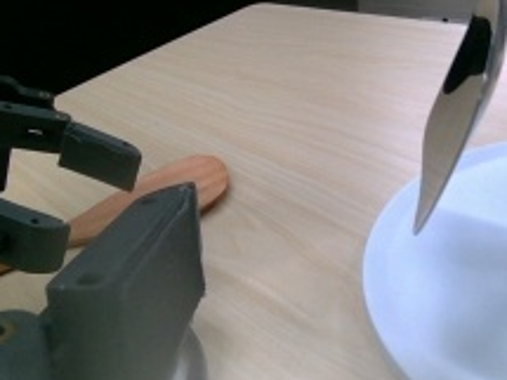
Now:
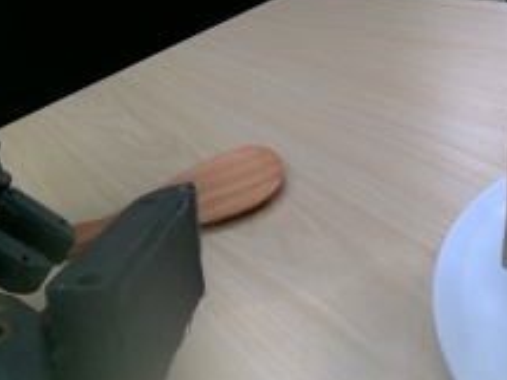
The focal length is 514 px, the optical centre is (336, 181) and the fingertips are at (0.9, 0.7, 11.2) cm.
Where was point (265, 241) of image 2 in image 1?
[213, 239]
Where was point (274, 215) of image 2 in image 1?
[221, 215]
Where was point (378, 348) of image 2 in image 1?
[316, 321]
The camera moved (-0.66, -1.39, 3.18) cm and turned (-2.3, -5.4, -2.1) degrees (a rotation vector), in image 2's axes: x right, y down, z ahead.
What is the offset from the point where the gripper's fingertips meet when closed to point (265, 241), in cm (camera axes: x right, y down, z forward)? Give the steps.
Same point in image 1: (213, 239)
Lens distortion: small
With the camera's turn undone = (213, 239) rotated by (2.3, 5.4, 2.1) degrees = (262, 214)
Shift in y = 214 - 241 = -27 px
Pixels from centre = 214 - 181 = 33 px
Depth = (focal length * move down - pixels from centre * move ahead) / shift = (514 * (-1.39) - 33 * 3.18) / (-27) = (-714.46 - 104.94) / (-27) = -819.4 / (-27) = 30.3 cm
Right of the camera = (x - centre x) * depth / focal length = (265 - 336) * 30.3 / 514 = -4.2 cm
Down from the camera = (y - centre y) * depth / focal length = (241 - 181) * 30.3 / 514 = 3.5 cm
Offset = (right, down, depth) - fingertips = (-4.2, 3.5, 30.3) - (0.9, 0.7, 11.2) = (-5.1, 2.8, 19.1) cm
Would closing now pinch that exact spot? no
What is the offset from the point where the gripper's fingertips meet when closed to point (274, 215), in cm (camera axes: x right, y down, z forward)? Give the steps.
Same point in image 1: (221, 215)
Lens distortion: small
With the camera's turn undone = (221, 215) rotated by (2.3, 5.4, 2.1) degrees = (270, 191)
Shift in y = 191 - 215 = -24 px
Pixels from centre = 191 - 181 = 10 px
Depth = (focal length * move down - pixels from centre * move ahead) / shift = (514 * (-1.39) - 10 * 3.18) / (-24) = (-714.46 - 31.8) / (-24) = -746.26 / (-24) = 31.1 cm
Right of the camera = (x - centre x) * depth / focal length = (274 - 336) * 31.1 / 514 = -3.8 cm
Down from the camera = (y - centre y) * depth / focal length = (215 - 181) * 31.1 / 514 = 2.1 cm
Offset = (right, down, depth) - fingertips = (-3.8, 2.1, 31.1) - (0.9, 0.7, 11.2) = (-4.7, 1.4, 19.9) cm
Would closing now pinch that exact spot? no
